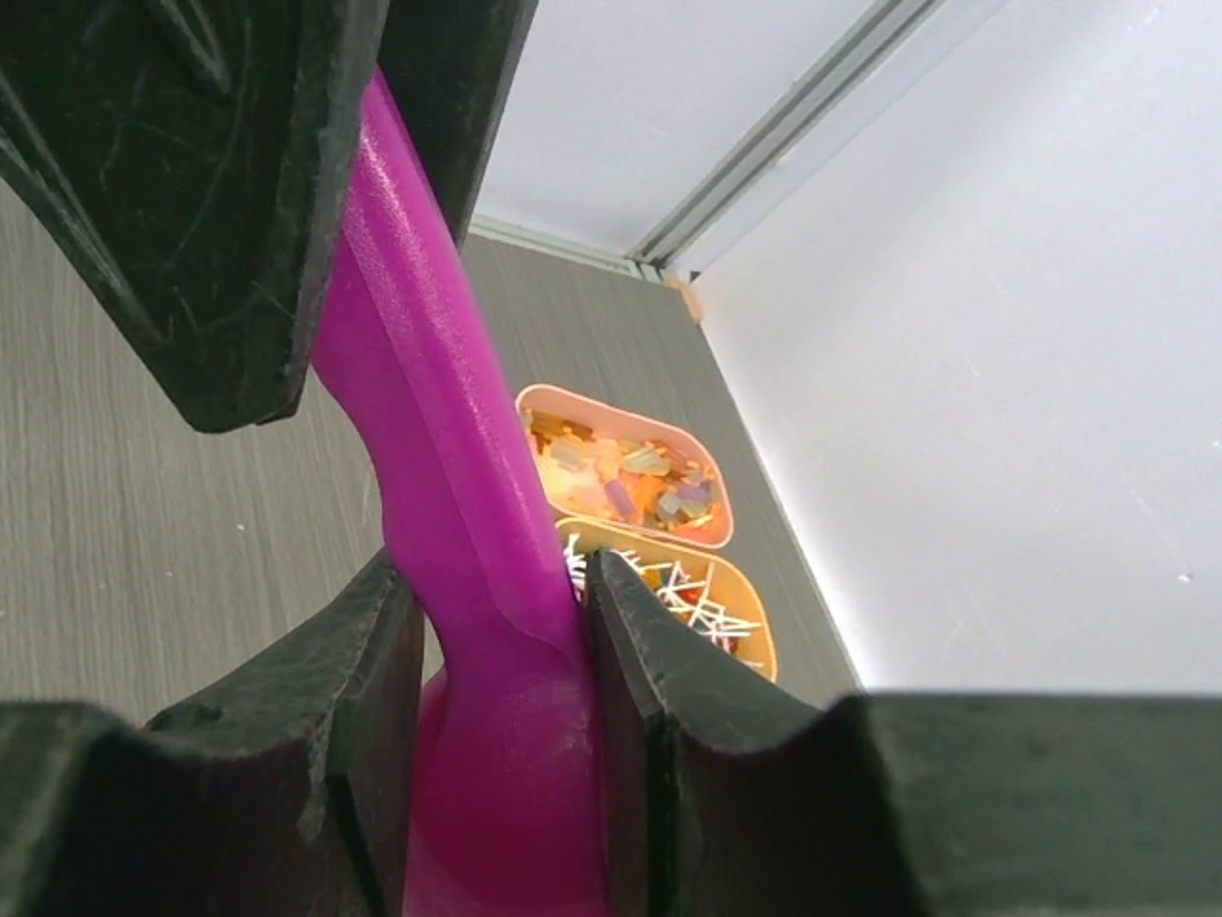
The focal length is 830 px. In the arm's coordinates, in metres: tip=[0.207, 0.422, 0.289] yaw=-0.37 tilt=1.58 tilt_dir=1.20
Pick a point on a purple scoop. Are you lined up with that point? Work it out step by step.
Purple scoop: pixel (512, 654)
Where the gripper would land if it went straight down: (118, 886)
Offset right in the picture ≈ -0.022 m, after correcting for the viewing angle (in raw pixels, the point is right of the landing spot)
Offset up in the picture ≈ -0.038 m, after correcting for the viewing angle (in raw pixels, the point is above the landing spot)
Picture right, in the arm's axes = (cos(yaw), sin(yaw)) = (cos(-0.37), sin(-0.37)) = (0.932, -0.362)
Picture up, in the arm's axes = (-sin(yaw), cos(yaw)) = (0.362, 0.932)
Move = offset right * picture right + offset up * picture up = -0.022 * (0.932, -0.362) + (-0.038) * (0.362, 0.932) = (-0.034, -0.027) m
Target = tip + move = (0.207, 0.422) + (-0.034, -0.027) = (0.173, 0.395) m
Distance to move = sqrt((-0.034)^2 + (-0.027)^2) = 0.043 m
Lined up (within 0.02 m)? 0.043 >= 0.02, so no
